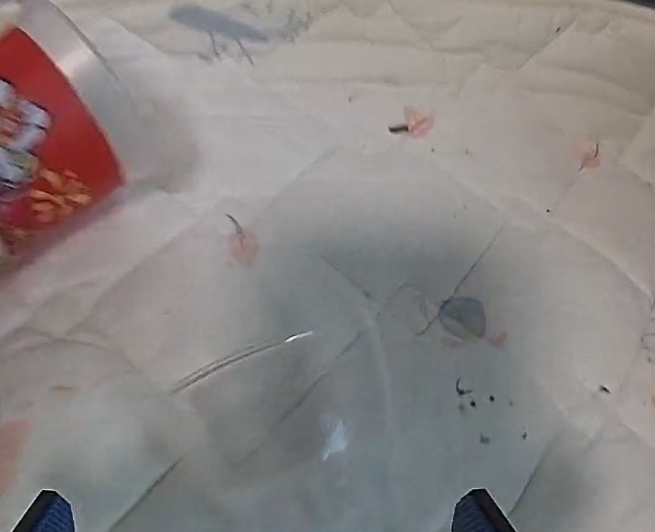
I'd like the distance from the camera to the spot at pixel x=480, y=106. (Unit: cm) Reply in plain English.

From where the picture was taken, the spot at pixel x=480, y=106 is about 26.4 centimeters away.

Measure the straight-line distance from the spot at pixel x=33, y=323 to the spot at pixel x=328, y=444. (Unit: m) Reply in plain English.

A string stretched from the spot at pixel x=33, y=323 to the spot at pixel x=328, y=444 would measure 0.110 meters.

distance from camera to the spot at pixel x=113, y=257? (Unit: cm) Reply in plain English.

The spot at pixel x=113, y=257 is at a depth of 19.6 centimeters.

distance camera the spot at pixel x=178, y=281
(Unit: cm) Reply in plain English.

The camera sees the spot at pixel x=178, y=281 at a depth of 19.3 centimeters.

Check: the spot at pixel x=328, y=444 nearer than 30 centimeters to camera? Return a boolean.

true

